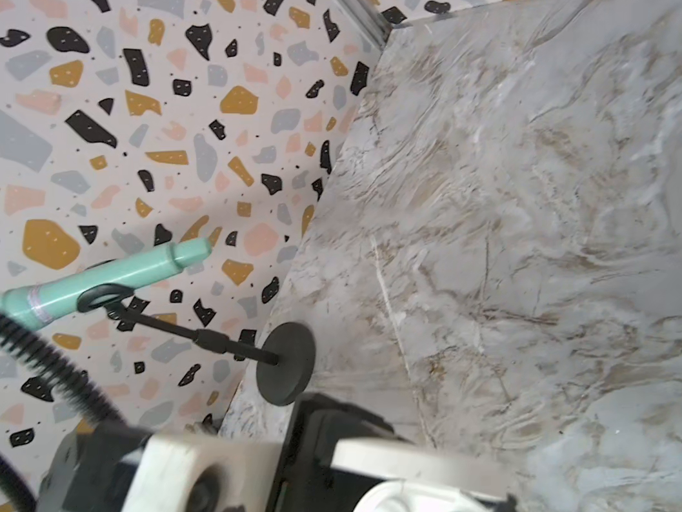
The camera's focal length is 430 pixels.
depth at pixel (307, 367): 598 millimetres
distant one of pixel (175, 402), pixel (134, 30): Pixel (175, 402)
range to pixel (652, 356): 336 millimetres
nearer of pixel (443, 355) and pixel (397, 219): Pixel (443, 355)
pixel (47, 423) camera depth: 621 millimetres
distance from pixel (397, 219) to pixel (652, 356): 338 millimetres
